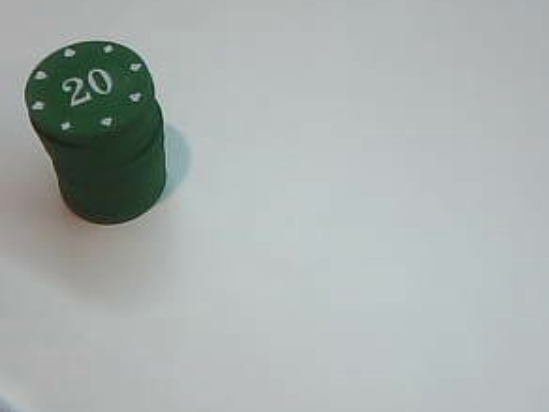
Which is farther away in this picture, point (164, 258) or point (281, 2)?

point (281, 2)

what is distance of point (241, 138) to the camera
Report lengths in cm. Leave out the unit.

31.7

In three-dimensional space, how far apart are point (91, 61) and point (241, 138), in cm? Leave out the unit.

7.0

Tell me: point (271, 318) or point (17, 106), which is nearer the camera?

point (271, 318)

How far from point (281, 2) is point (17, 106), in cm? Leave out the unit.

11.4

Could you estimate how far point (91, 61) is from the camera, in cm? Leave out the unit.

26.7

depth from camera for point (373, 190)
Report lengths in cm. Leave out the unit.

30.2

